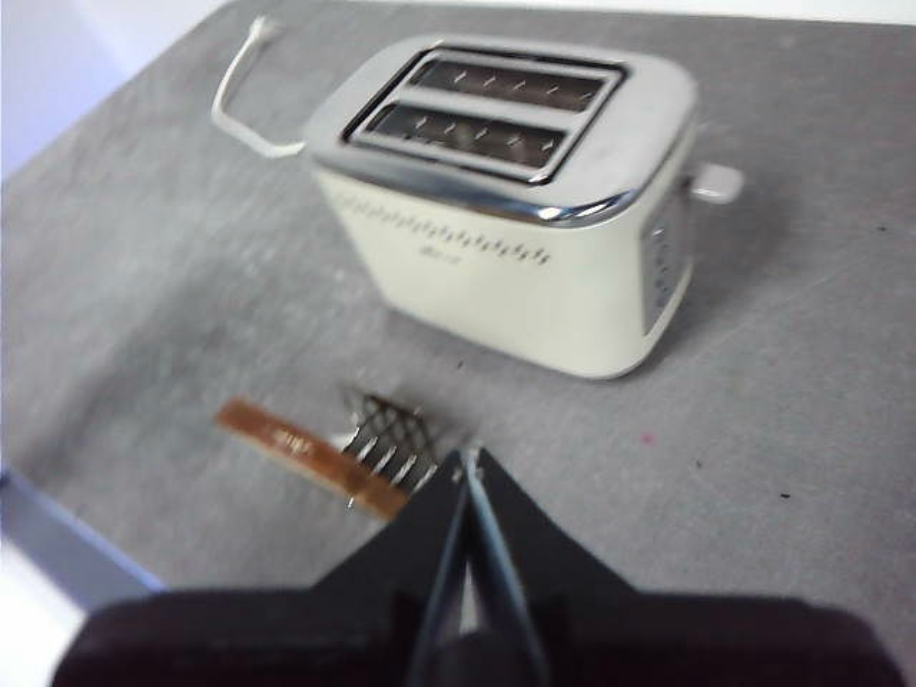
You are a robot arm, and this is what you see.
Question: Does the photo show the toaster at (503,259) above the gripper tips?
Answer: yes

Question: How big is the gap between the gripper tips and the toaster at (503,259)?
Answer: 28.4 centimetres

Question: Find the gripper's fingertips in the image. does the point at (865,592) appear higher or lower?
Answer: lower

